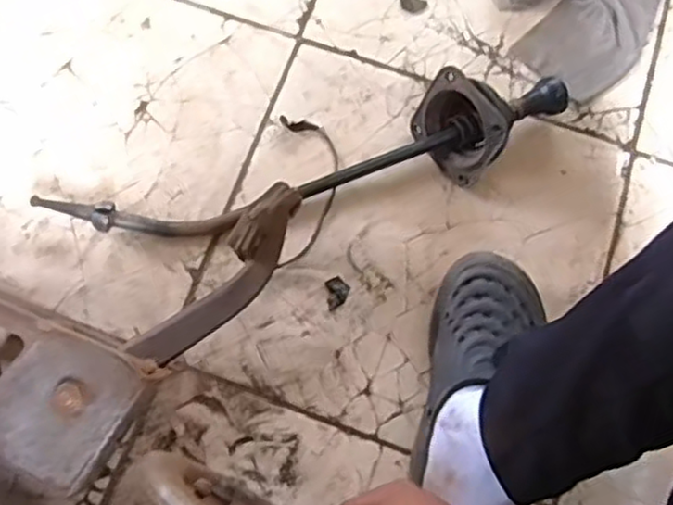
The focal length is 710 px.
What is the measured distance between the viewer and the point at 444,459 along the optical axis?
634mm

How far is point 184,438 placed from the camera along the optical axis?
70.1cm

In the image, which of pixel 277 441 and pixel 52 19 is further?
pixel 52 19

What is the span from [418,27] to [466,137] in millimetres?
168

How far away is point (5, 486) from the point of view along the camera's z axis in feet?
2.175

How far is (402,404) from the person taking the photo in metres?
0.724

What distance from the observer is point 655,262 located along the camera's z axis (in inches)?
20.55

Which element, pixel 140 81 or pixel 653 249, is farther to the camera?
pixel 140 81

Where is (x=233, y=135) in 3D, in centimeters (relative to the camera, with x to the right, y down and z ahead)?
(-11.8, -13.2, 78.5)

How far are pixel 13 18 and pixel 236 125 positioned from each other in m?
0.300

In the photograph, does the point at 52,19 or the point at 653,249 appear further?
the point at 52,19

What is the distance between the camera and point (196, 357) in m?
0.724

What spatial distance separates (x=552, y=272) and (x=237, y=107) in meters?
0.389

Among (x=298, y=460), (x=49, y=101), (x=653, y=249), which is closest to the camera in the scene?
(x=653, y=249)

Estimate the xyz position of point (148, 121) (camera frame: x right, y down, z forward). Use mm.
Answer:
(-215, -149, 786)

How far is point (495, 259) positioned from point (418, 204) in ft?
0.357

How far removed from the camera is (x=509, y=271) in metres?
0.724

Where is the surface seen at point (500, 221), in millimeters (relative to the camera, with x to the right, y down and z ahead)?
(176, -36, 797)

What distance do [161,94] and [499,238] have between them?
0.411m

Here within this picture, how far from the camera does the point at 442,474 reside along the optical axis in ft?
2.088

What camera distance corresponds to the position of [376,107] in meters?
0.814

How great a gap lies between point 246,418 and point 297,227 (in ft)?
0.680

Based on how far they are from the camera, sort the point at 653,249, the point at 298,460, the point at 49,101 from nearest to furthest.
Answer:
the point at 653,249
the point at 298,460
the point at 49,101
